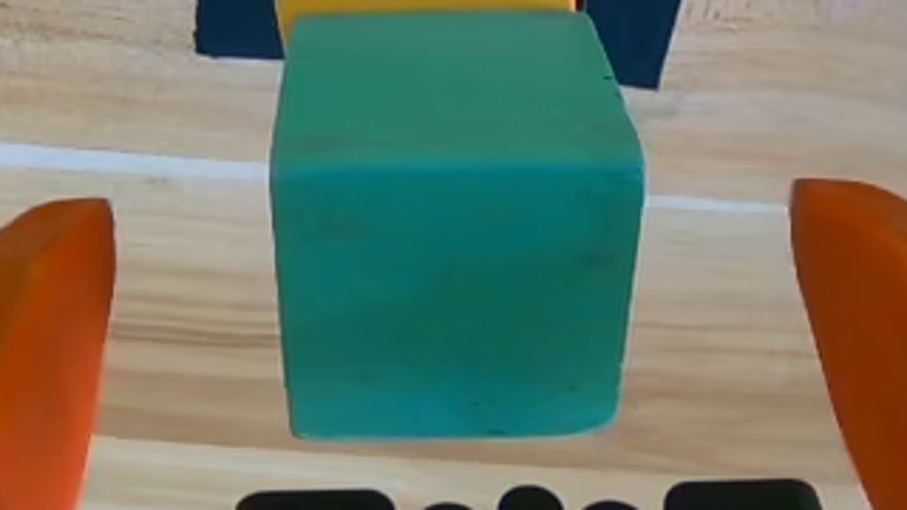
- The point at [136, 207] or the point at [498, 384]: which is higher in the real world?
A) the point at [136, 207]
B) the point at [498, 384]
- B
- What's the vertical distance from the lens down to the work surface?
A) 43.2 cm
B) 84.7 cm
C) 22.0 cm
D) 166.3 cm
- C
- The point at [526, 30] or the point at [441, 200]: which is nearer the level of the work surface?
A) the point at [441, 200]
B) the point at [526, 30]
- B
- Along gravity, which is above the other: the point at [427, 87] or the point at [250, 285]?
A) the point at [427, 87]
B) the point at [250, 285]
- A
